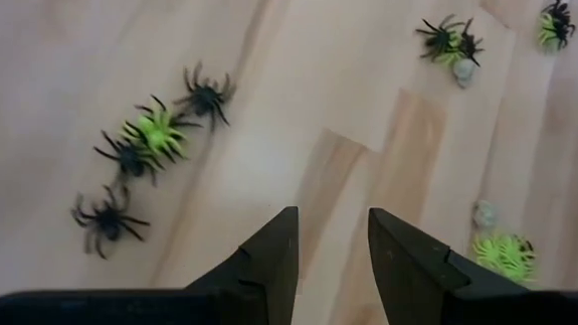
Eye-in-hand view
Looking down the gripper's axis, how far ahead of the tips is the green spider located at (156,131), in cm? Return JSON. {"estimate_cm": 5.7}
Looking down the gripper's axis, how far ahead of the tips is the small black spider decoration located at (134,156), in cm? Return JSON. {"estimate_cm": 5.0}
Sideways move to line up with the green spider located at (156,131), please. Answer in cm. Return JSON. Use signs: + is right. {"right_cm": -8.3}
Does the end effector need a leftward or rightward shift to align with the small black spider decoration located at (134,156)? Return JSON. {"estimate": "left"}
